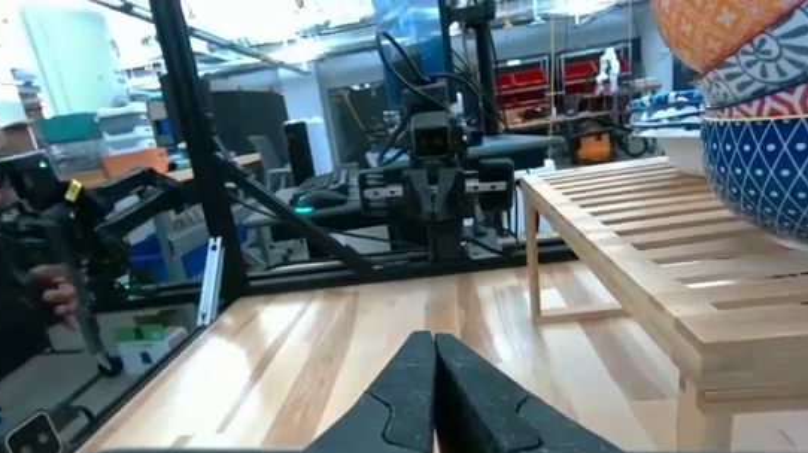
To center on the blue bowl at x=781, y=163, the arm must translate right.
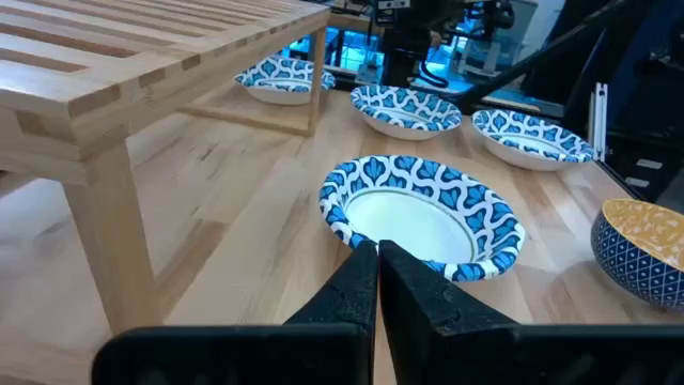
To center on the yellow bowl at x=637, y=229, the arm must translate right.
